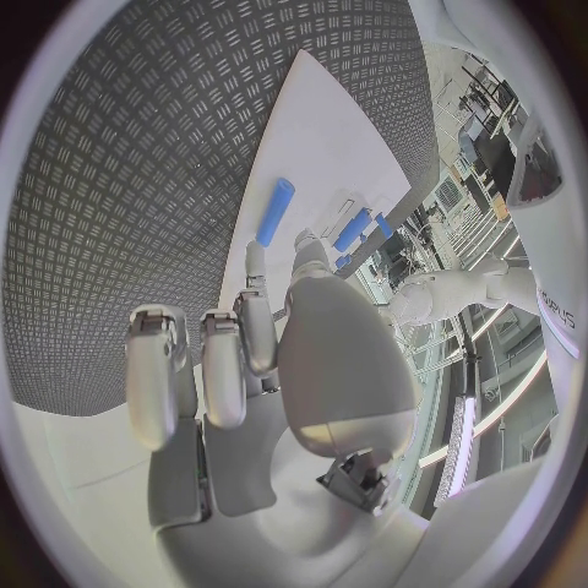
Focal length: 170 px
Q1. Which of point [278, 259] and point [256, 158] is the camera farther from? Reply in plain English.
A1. Of point [278, 259] and point [256, 158], the more distant from the viewpoint is point [278, 259].

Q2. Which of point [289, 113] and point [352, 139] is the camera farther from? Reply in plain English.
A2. Of point [289, 113] and point [352, 139], the more distant from the viewpoint is point [352, 139].

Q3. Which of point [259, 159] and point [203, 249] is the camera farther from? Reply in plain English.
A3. Of point [259, 159] and point [203, 249], the more distant from the viewpoint is point [203, 249].

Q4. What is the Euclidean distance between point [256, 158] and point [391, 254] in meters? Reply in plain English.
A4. A string stretched from point [256, 158] to point [391, 254] would measure 1.841 meters.

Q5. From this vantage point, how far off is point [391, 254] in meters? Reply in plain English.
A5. Seen from the camera, point [391, 254] lies at a depth of 1.538 meters.

